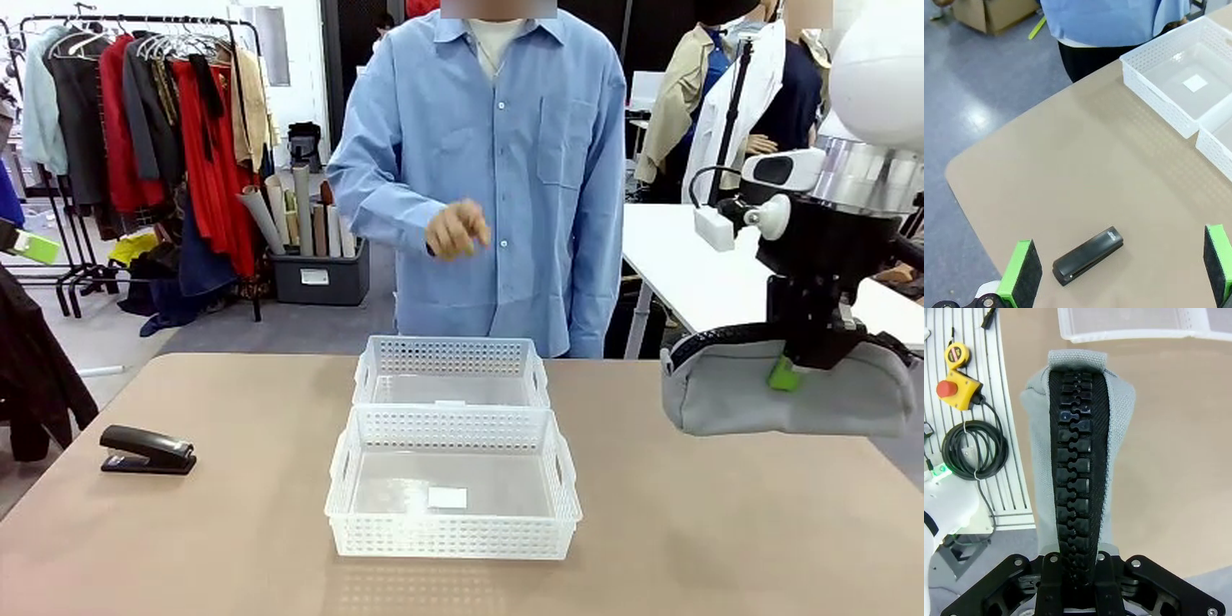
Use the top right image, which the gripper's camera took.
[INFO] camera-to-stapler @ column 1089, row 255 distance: 17 in
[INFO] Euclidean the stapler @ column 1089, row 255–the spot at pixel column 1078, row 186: 6 in
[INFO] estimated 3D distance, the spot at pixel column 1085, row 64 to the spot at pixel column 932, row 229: 46 in
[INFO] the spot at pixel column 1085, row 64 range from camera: 35 in
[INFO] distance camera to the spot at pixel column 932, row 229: 57 in
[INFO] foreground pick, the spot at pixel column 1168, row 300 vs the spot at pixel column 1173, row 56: the spot at pixel column 1168, row 300
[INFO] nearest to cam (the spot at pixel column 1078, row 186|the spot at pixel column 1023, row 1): the spot at pixel column 1078, row 186
